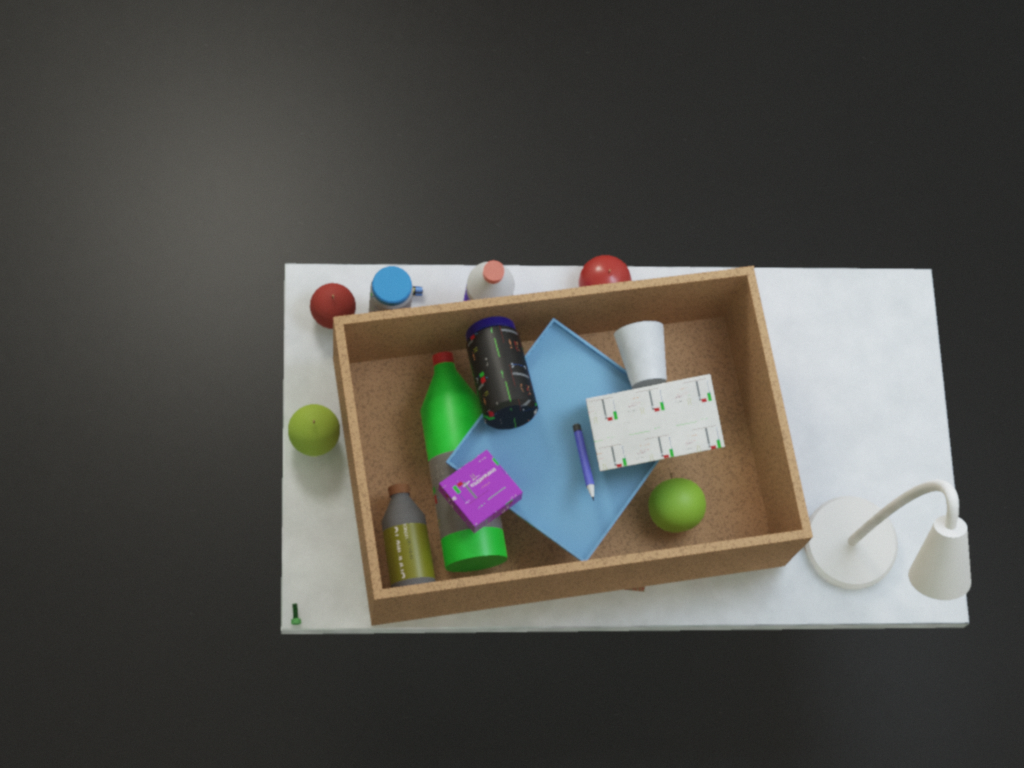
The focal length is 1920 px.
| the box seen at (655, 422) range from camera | 2.6 meters |
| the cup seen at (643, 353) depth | 2.7 meters |
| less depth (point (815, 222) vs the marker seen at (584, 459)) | The marker seen at (584, 459) |
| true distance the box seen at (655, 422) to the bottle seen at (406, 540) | 0.4 meters |
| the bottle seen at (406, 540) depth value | 2.7 meters |
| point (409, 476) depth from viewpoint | 2.7 meters |
